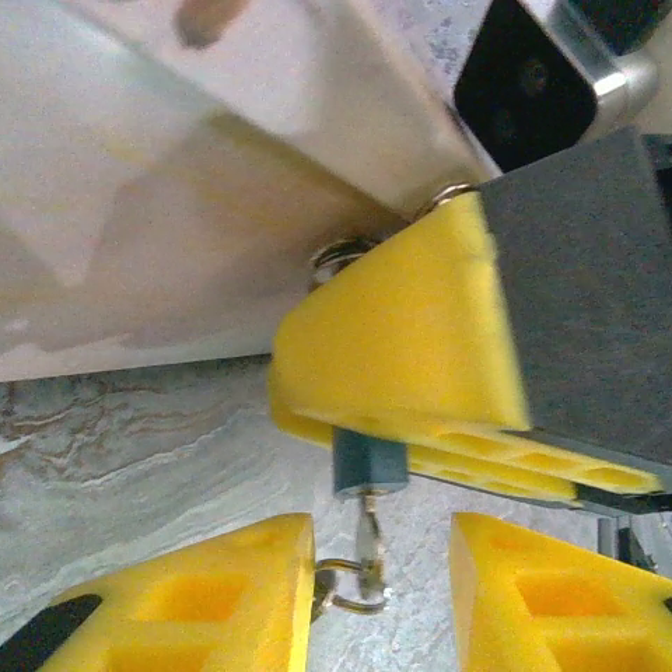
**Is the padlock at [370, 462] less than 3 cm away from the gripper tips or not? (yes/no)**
Yes

